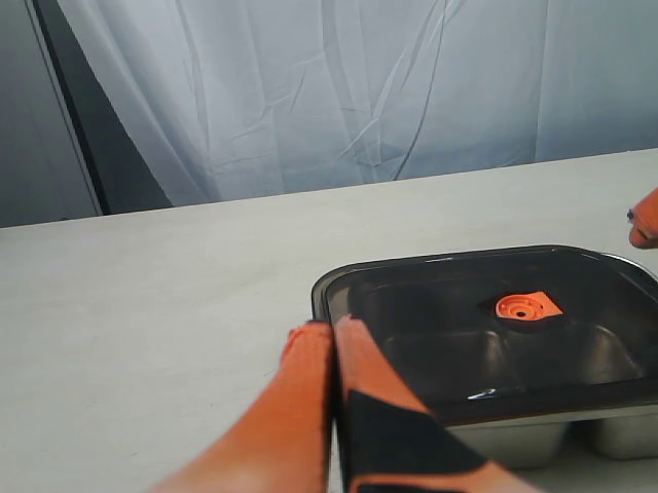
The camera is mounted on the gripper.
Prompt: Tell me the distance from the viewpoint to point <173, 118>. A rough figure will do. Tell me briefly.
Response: Depth: 0.75m.

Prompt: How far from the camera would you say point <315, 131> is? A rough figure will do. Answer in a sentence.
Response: It's roughly 0.76m from the lens.

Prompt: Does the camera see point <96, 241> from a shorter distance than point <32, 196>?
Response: yes

